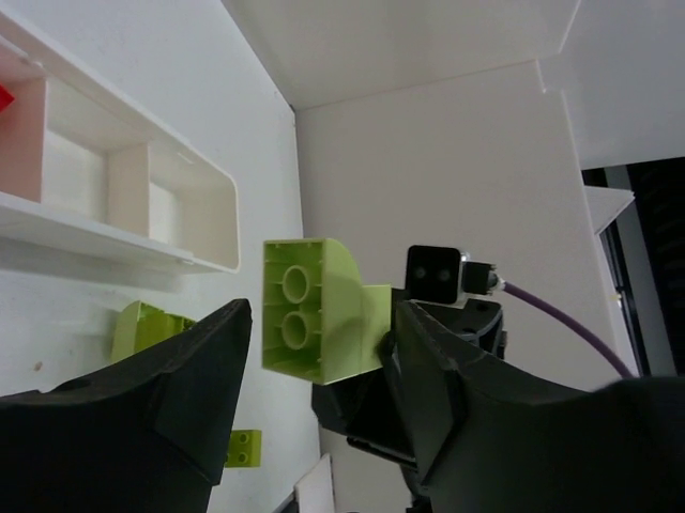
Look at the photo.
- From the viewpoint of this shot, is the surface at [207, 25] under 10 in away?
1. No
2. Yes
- 1. No
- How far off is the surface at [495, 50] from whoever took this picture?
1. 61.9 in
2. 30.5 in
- 2. 30.5 in
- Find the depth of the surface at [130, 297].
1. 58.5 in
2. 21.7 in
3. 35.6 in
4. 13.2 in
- 4. 13.2 in
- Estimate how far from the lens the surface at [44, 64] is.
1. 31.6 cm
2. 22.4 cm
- 2. 22.4 cm
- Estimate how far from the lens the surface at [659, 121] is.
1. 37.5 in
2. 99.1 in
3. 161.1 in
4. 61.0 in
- 1. 37.5 in
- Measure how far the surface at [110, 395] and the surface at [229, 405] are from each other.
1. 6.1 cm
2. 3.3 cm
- 1. 6.1 cm
